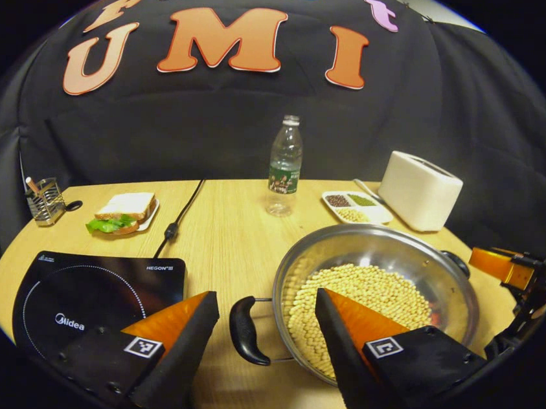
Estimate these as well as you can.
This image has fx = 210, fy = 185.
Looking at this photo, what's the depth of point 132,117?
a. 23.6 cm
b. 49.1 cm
b
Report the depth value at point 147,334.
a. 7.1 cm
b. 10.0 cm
a
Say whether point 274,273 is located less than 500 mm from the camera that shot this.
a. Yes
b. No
a
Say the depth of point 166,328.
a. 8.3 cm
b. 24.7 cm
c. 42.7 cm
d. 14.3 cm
a
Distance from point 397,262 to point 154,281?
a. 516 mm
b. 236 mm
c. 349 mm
c
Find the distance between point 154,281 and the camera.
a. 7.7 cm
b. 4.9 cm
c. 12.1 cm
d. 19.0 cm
d
